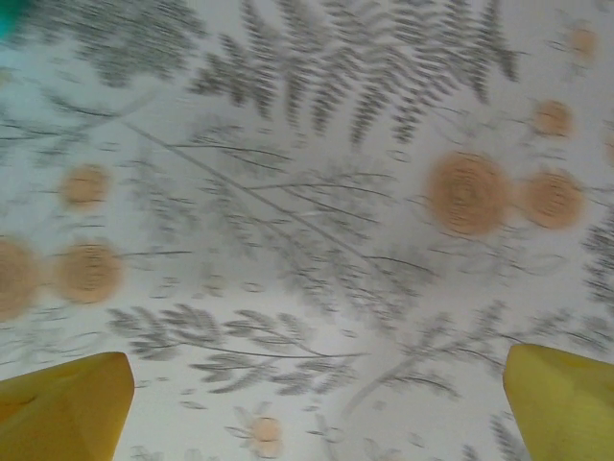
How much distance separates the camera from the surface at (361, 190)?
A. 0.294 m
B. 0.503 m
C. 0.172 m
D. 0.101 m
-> C. 0.172 m
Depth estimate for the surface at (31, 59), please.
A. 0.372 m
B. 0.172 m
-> B. 0.172 m
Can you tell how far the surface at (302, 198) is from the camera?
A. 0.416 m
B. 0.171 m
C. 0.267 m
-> B. 0.171 m
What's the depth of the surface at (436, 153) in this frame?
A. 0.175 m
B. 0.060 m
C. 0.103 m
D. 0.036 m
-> A. 0.175 m
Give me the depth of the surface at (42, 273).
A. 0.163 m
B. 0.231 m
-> A. 0.163 m
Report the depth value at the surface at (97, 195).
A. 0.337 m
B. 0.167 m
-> B. 0.167 m
